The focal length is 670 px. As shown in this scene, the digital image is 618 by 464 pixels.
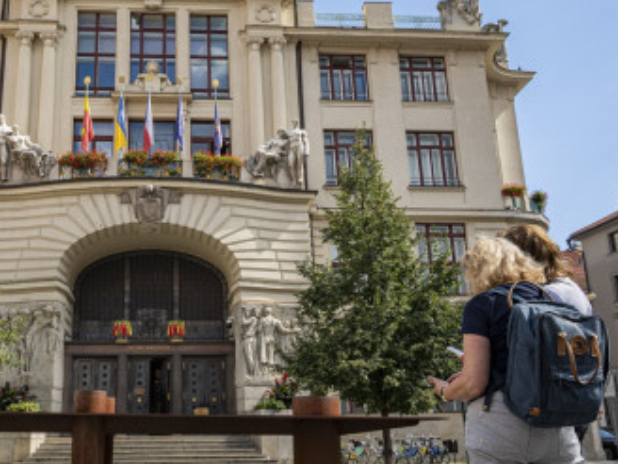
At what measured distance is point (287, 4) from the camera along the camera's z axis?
1178 inches

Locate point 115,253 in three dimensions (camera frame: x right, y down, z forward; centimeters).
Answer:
(-731, 80, 2458)

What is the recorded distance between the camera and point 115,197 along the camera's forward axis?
22.7m

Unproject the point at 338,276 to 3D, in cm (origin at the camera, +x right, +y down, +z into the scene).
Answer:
(72, 123, 1854)

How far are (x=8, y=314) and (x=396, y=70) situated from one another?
1873cm

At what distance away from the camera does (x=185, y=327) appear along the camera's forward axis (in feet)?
79.0

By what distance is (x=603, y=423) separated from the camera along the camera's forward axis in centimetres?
4343

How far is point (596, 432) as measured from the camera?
28335 millimetres

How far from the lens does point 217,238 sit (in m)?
22.9

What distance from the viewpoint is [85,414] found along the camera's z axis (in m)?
5.33

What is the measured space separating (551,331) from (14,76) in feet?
89.0

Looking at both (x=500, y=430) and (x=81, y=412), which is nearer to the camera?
(x=500, y=430)

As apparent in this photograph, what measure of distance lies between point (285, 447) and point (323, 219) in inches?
396

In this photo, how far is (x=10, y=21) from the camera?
26.4m

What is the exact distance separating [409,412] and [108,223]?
38.3 feet

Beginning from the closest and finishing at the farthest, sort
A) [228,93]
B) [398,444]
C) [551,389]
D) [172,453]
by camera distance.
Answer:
1. [551,389]
2. [172,453]
3. [398,444]
4. [228,93]

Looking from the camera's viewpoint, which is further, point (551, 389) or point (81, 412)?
point (81, 412)

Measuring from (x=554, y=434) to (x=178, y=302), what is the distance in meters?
22.5

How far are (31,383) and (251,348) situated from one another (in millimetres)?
7301

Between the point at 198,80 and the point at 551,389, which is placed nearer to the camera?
the point at 551,389

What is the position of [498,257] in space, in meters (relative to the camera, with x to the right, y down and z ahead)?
(0.88, 0.13, 3.40)

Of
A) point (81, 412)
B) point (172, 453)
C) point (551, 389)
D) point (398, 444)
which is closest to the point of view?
point (551, 389)

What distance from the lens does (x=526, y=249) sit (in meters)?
3.69
